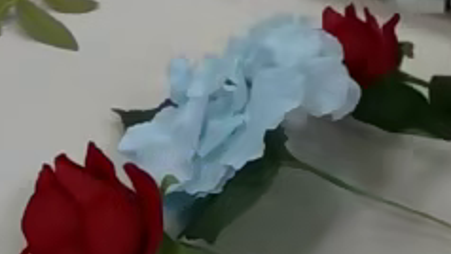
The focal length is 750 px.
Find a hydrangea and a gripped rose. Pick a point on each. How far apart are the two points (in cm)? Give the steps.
Hydrangea: pixel (241, 103), depth ≈ 43.4 cm
Gripped rose: pixel (362, 44), depth ≈ 51.0 cm
Offset in the image plane ≈ 9.1 cm
Depth offset = 51.0 − 43.4 = 7.6 cm
Total distance = √(offset in the image plane² + depth offset²) = √(9.1² + 7.6²) = 11.9 cm
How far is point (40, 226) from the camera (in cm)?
37.6
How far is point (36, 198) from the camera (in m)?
0.378
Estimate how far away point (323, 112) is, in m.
0.442
